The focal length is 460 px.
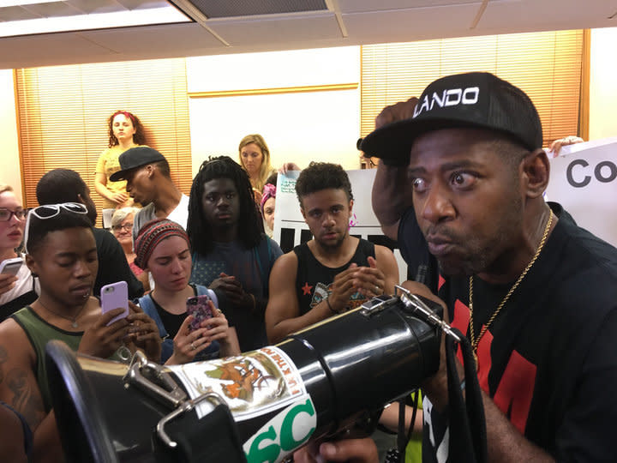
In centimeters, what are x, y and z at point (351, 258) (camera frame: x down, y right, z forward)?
(11, 18, 195)

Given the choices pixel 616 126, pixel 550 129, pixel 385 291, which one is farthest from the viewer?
pixel 550 129

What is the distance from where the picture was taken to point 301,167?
5629mm

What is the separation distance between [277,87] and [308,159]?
972 mm

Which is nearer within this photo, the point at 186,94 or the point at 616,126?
the point at 616,126

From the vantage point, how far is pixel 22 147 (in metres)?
6.36

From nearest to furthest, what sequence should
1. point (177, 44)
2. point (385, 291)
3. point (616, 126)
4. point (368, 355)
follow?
point (368, 355) < point (385, 291) < point (177, 44) < point (616, 126)

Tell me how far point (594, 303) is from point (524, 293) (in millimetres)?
149

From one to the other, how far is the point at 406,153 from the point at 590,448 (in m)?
0.64

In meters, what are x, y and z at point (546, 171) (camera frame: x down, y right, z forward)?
(-0.11, 0.45, 0.87)

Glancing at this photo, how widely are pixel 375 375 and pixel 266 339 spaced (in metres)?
1.47

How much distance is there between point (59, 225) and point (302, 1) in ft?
6.74

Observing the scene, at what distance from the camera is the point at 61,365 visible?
503mm

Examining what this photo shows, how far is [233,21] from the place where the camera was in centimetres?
315

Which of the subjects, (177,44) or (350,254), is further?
(177,44)

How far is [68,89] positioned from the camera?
6203mm

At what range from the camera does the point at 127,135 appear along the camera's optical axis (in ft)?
19.0

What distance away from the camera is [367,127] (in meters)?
5.58

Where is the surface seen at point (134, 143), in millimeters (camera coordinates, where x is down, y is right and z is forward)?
(-1126, -2235, 5906)

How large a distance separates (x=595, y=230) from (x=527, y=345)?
178 cm

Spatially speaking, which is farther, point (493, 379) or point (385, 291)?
point (385, 291)

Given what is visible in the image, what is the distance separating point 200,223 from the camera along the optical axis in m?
2.12

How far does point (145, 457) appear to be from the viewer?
1.66 ft
